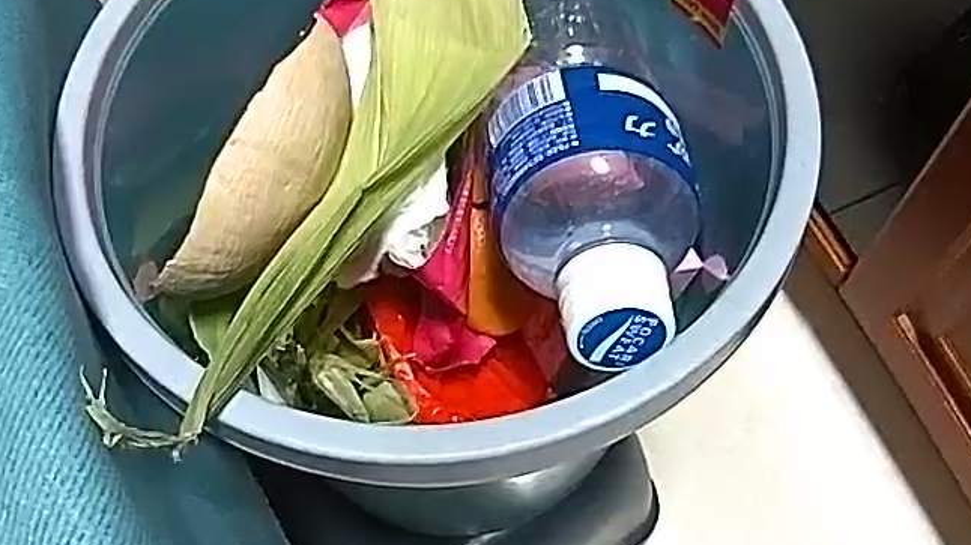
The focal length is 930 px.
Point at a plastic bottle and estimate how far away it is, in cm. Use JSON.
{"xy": [594, 186], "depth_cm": 25.2}
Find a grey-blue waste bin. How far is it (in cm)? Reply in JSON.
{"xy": [218, 3], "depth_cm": 29.8}
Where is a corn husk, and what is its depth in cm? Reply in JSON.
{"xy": [451, 30], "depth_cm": 27.8}
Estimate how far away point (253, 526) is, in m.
0.242
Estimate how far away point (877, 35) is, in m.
0.455
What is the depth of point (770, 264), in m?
0.243
